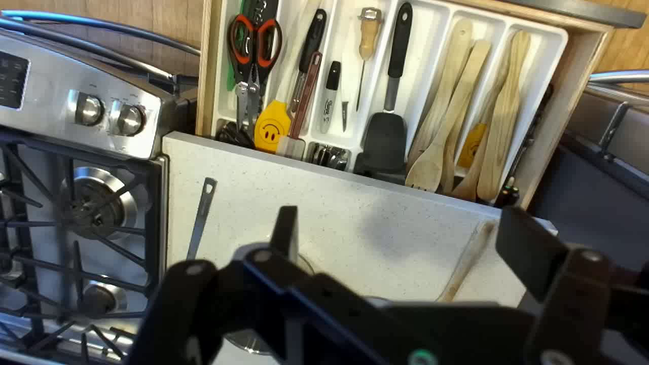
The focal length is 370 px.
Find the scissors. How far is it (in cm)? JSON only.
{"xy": [255, 47], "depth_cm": 65.2}
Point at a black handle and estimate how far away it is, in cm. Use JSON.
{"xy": [404, 16], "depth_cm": 61.9}
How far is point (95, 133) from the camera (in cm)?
60.3
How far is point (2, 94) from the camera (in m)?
0.616
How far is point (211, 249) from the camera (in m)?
0.696
